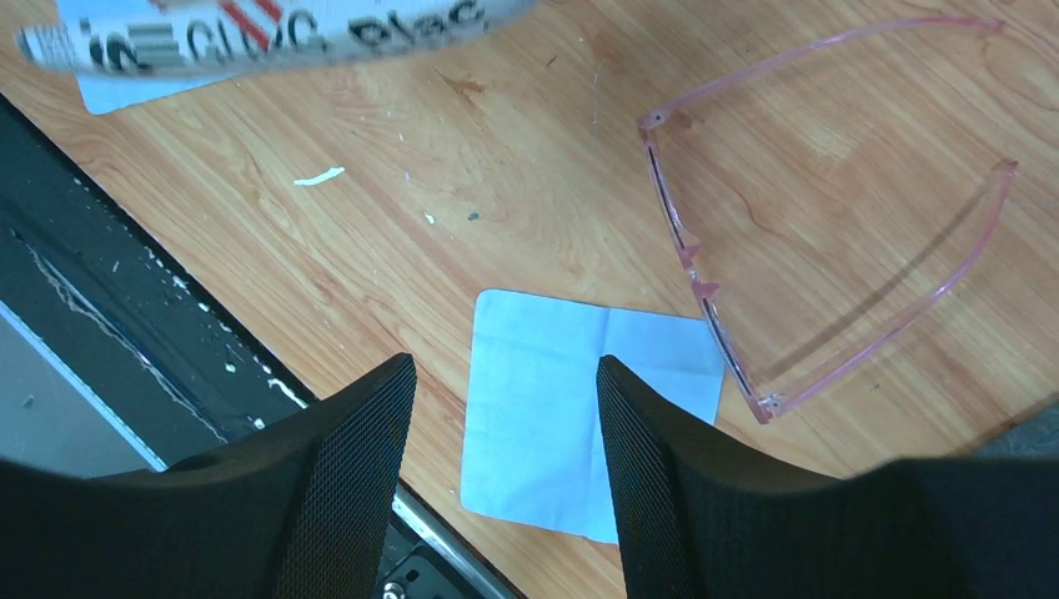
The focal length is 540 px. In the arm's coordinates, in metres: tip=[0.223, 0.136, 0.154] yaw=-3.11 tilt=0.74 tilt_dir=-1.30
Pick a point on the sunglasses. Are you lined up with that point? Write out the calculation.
Sunglasses: pixel (691, 253)
Spot straight below the gripper: (571, 292)
Offset right in the image: about 0.060 m
Offset up in the image: about 0.021 m
Image right, in the arm's axes = (cos(yaw), sin(yaw)) = (cos(-3.11), sin(-3.11)) = (-1.000, -0.032)
Image up, in the arm's axes = (-sin(yaw), cos(yaw)) = (0.032, -1.000)
Move = offset right * image right + offset up * image up = 0.060 * (-1.000, -0.032) + 0.021 * (0.032, -1.000) = (-0.059, -0.023) m
Goal = tip + move = (0.223, 0.136) + (-0.059, -0.023) = (0.164, 0.113) m
Length of the move = sqrt((-0.059)^2 + (-0.023)^2) = 0.063 m
Lined up (within 0.02 m)? 0.063 >= 0.02, so no
